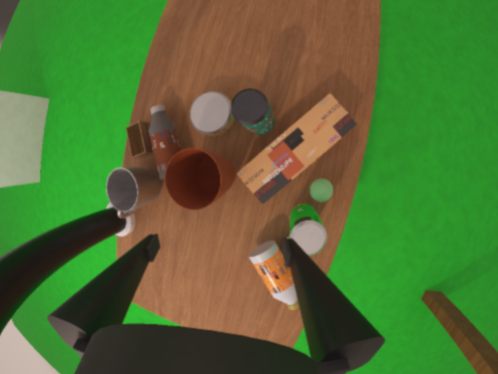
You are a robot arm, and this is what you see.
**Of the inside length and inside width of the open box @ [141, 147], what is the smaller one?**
0.035 m

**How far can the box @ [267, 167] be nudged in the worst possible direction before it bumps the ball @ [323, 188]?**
0.030 m

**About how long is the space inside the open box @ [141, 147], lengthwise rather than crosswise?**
0.066 m

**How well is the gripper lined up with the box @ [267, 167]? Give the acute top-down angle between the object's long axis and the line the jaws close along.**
42 deg

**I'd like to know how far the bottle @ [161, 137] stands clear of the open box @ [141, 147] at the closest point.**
0.015 m

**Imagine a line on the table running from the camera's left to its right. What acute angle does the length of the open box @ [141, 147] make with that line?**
74 deg

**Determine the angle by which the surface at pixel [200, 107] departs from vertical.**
90 deg

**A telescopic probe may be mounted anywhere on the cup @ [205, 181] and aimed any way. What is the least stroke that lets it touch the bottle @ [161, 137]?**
0.013 m

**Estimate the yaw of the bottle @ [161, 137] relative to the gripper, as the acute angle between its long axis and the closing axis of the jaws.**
73 deg

